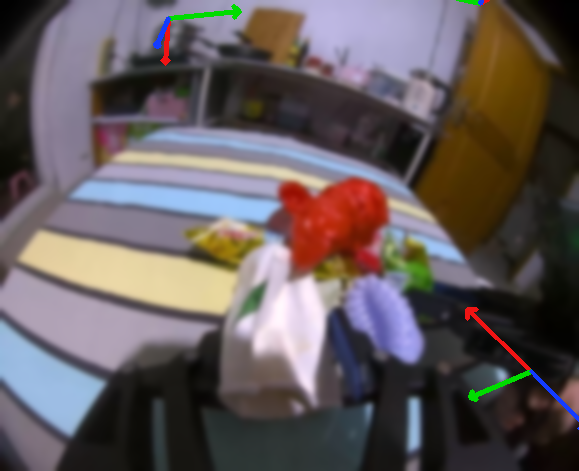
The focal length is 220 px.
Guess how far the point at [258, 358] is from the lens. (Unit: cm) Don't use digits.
Eight centimetres.
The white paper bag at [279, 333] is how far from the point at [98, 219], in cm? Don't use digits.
Twenty centimetres.
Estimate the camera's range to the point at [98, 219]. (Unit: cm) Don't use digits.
Sixteen centimetres.
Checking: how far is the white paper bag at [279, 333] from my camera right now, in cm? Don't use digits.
Nine centimetres.
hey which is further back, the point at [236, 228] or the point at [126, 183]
The point at [126, 183].
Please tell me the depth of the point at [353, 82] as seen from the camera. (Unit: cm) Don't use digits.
Seventy-eight centimetres.
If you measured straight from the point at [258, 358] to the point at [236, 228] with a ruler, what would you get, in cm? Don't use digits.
Ten centimetres.
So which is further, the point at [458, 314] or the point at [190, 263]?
The point at [190, 263].
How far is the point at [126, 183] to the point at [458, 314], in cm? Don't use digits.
Thirty-four centimetres.
